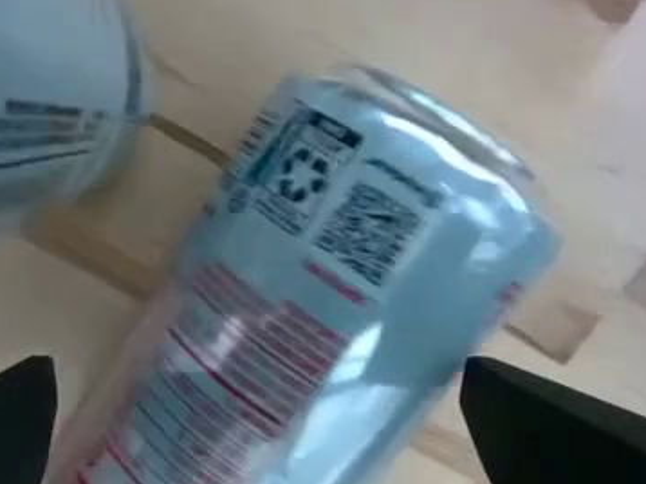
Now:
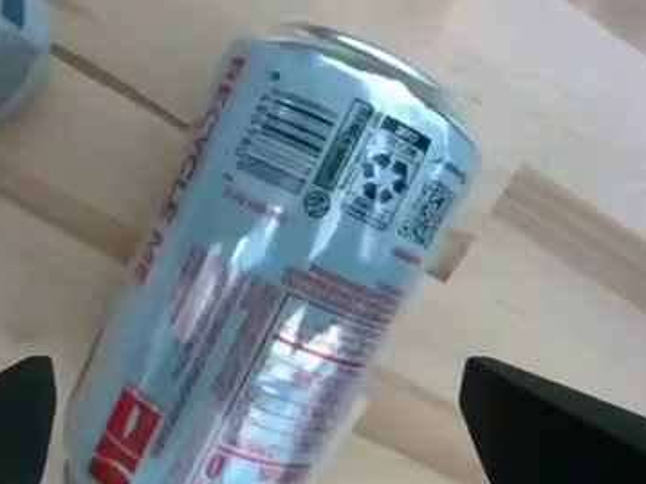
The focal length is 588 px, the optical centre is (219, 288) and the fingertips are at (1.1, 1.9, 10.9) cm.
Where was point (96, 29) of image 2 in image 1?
[189, 92]
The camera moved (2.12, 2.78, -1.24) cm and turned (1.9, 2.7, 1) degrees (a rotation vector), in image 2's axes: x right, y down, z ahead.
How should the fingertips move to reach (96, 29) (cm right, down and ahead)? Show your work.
Same point in image 1: (189, 92)
Lens distortion: small
Without the rotation = (189, 92) rotated by (-1.9, -2.7, -1) degrees = (158, 114)
Parallax in y = 114 − 29 = 85 px
Pixels from centre = 114 − 288 = -174 px
Depth = (focal length × move down − pixels from centre × move ahead) ÷ parallax = (588 × 2.78 − (-174) × (-1.24)) ÷ 85 = (1634.64 − 215.76) ÷ 85 = 1418.88 ÷ 85 = 16.7 cm
Right of the camera = (x − centre x) × depth ÷ focal length = (96 − 219) × 16.7 ÷ 588 = -3.5 cm
Down from the camera = (y − centre y) × depth ÷ focal length = (29 − 288) × 16.7 ÷ 588 = -7.4 cm
Offset = (right, down, depth) − fingertips = (-3.5, -7.4, 16.7) − (1.1, 1.9, 10.9) = (-4.6, -9.3, 5.8) cm
Is that point where the fingertips would close? no
